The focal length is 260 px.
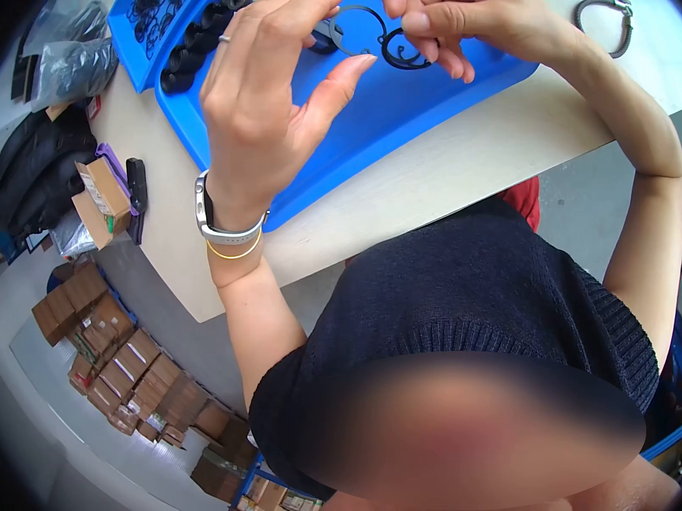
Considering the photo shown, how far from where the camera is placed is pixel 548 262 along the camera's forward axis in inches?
6.84

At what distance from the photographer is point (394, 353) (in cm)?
18.2

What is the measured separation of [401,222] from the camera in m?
0.284

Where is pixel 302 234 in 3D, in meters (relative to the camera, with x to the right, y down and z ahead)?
(-0.050, -0.027, 0.336)

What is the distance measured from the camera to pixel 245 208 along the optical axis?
0.532ft

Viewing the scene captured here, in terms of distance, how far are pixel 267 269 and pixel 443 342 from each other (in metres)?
0.245

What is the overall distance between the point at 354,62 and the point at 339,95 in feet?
0.072

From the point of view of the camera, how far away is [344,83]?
11.8cm

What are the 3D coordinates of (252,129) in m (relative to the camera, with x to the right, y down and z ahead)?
(-0.037, -0.051, 0.094)

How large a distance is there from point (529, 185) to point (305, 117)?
1.272ft

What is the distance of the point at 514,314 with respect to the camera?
0.157 meters

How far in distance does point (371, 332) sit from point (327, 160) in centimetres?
15.8

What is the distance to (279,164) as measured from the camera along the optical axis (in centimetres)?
13.1

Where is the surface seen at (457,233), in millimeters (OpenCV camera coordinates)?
(111, -21, 232)

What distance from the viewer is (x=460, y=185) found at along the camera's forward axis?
23.7cm

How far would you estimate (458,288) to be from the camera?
0.198 meters
